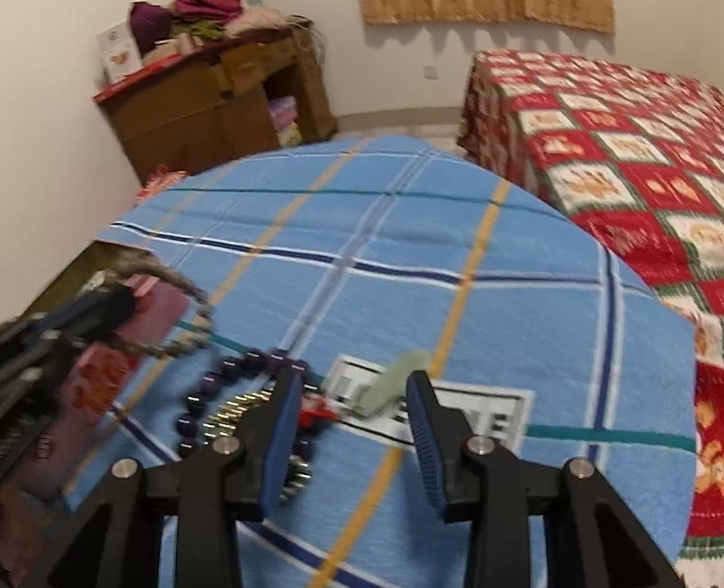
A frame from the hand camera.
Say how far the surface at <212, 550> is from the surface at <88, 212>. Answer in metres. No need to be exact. Around 1.45m.
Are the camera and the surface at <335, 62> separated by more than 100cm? Yes.
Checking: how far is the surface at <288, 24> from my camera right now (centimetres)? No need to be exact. Around 124cm.
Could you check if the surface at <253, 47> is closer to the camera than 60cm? No.
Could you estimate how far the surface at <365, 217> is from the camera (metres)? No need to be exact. Around 0.25m.
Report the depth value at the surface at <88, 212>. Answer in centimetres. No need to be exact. Around 101cm.
